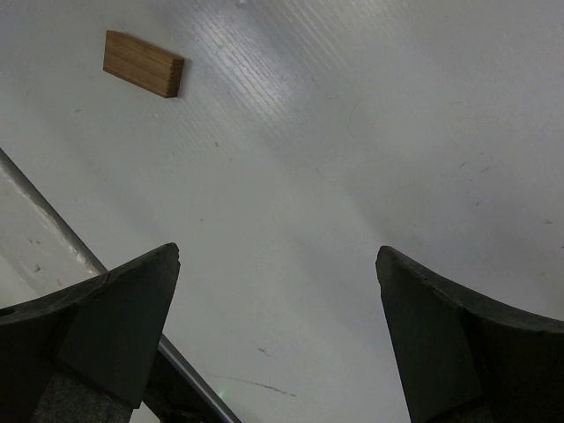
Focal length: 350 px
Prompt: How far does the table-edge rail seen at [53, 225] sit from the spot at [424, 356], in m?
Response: about 0.39 m

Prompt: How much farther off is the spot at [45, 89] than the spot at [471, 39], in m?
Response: about 0.11 m

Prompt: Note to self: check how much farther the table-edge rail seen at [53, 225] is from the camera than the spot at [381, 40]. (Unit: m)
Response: about 0.15 m

